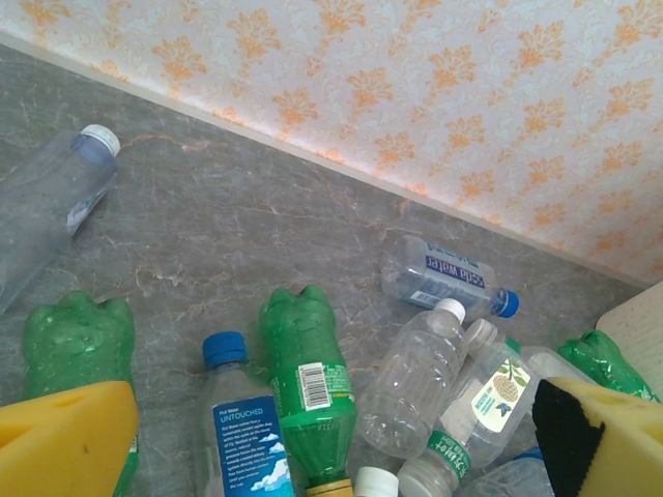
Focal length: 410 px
How far does the camera sit from the surface at (x=162, y=474)?
=> 26.4 cm
Between the surface at (x=160, y=441) and the surface at (x=333, y=129), which is further from where the shot was taken?
=> the surface at (x=333, y=129)
Is the surface at (x=447, y=351) nearer to the camera than the surface at (x=543, y=396), or the other way round?
=> the surface at (x=543, y=396)
Which sits in front relative to the camera, the surface at (x=660, y=244) or the surface at (x=289, y=159)?
=> the surface at (x=289, y=159)
